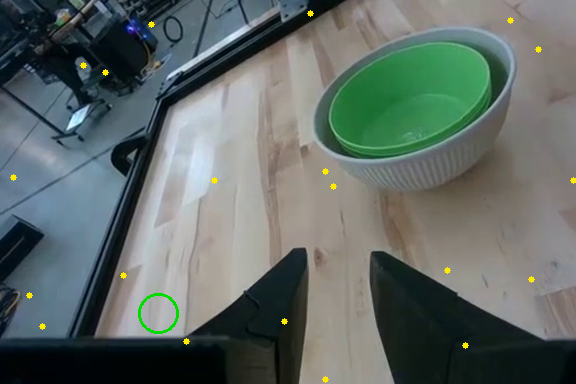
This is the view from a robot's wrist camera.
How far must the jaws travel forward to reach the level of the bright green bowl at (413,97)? 24 centimeters
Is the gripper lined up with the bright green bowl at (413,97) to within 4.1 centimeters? no
